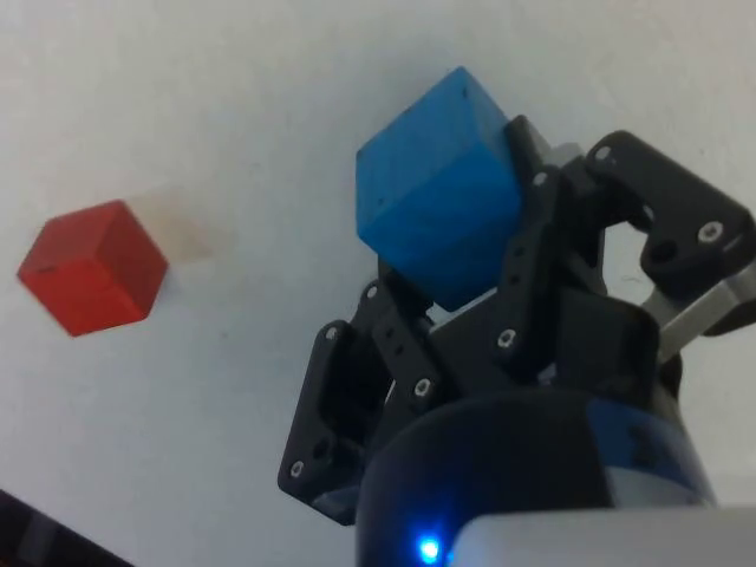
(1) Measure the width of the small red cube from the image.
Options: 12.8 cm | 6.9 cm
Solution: 6.9 cm
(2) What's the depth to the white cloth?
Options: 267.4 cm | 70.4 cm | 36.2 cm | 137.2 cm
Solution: 36.2 cm
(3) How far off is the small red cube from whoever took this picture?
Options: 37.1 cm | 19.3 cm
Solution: 37.1 cm
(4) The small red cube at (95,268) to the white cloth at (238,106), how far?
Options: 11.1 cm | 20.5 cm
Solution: 11.1 cm
